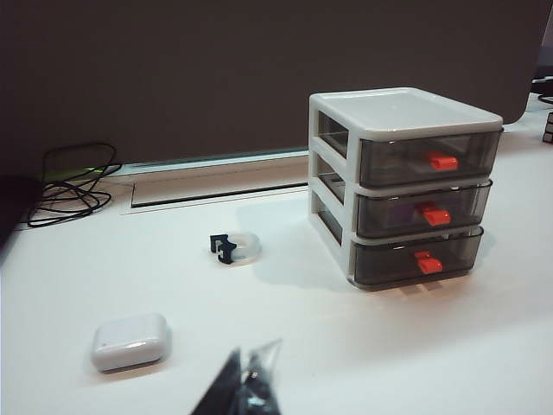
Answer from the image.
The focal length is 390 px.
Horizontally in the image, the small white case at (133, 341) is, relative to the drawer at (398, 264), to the left.
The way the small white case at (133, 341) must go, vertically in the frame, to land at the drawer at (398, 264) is up.
